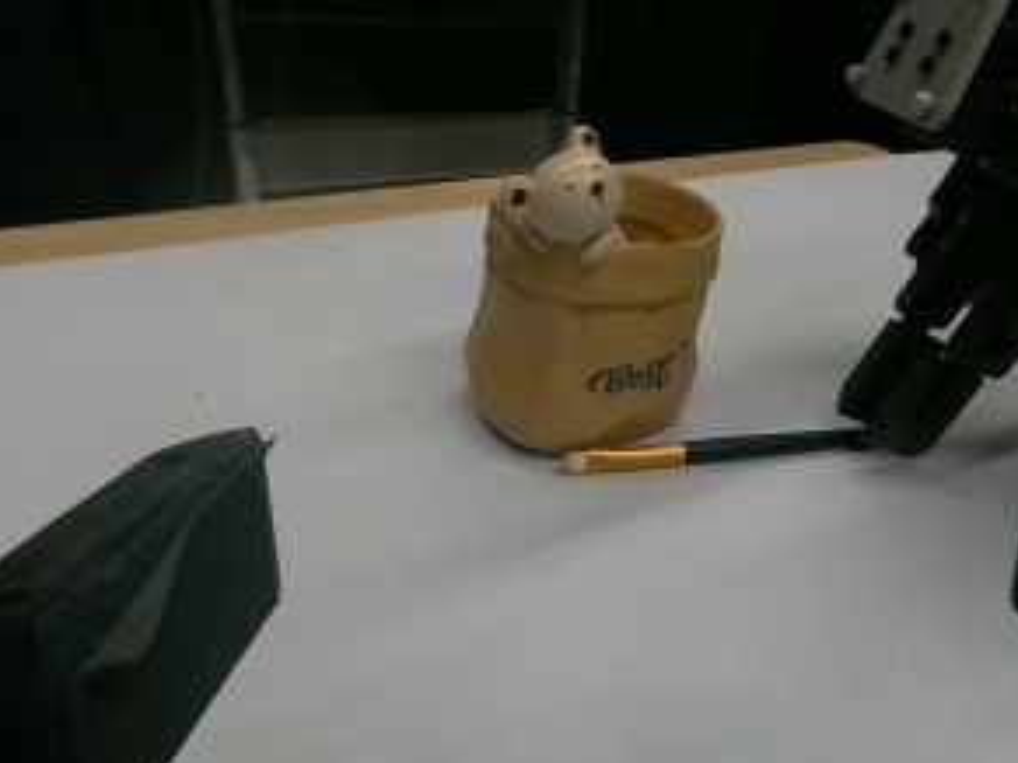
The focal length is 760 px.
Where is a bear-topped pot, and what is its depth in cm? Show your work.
Pixel: (578, 348)
Endpoints: (482, 294), (699, 331)
Span in the image = sqrt((699 - 482)^2 + (331 - 294)^2) = 220 px
Physical span: about 7.4 cm
Distance from the camera = focal length * physical span / span in the image = 760 * 7.4 / 220 = 25.6 cm
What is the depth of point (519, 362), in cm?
24.7
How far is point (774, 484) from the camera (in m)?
0.26
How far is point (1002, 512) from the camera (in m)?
0.26
